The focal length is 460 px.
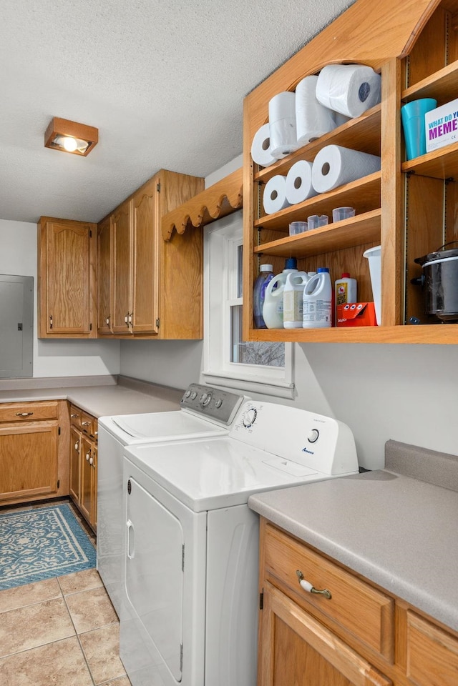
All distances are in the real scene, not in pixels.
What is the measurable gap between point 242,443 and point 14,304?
285 centimetres

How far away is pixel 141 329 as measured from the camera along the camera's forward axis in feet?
9.32

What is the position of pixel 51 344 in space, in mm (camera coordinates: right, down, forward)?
(-1587, 16, 4086)

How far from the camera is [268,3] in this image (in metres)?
1.32

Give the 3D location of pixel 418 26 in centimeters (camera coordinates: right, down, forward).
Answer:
(45, -76, 109)

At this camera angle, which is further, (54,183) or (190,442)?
(54,183)

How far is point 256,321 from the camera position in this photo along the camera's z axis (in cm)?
176

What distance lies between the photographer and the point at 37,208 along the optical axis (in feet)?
11.3

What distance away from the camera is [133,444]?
6.01 ft

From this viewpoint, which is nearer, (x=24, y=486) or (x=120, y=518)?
(x=120, y=518)

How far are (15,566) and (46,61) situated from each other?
8.28 ft

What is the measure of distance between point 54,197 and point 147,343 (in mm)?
1273

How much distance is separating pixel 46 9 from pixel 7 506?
3.20 meters

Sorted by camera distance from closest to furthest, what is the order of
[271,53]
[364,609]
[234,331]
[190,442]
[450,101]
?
[364,609] < [450,101] < [271,53] < [190,442] < [234,331]

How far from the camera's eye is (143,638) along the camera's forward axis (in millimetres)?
1617

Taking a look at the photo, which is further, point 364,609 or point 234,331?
point 234,331

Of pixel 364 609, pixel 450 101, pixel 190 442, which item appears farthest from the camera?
pixel 190 442

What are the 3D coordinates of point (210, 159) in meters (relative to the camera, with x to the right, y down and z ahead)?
(-0.10, -0.99, 2.46)

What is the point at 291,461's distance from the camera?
162cm

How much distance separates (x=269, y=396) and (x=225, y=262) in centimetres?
93

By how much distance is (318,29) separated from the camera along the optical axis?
1437mm

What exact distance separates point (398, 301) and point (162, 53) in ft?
3.82

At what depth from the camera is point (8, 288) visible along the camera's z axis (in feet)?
12.7
